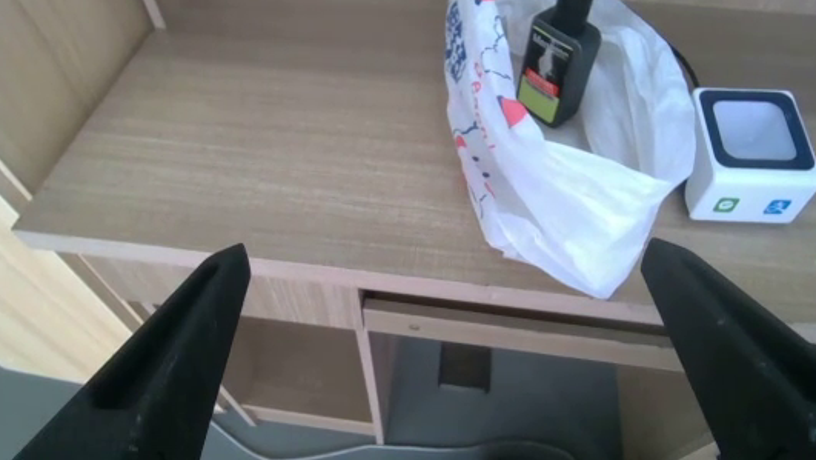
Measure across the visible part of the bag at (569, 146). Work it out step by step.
Real size ≈ 19.8 cm
Edge pixels: (457, 146), (695, 146)
Apparent size = 695 - 457 = 238 px
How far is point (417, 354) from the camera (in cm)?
115.7
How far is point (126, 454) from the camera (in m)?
0.074
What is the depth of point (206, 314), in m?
0.103
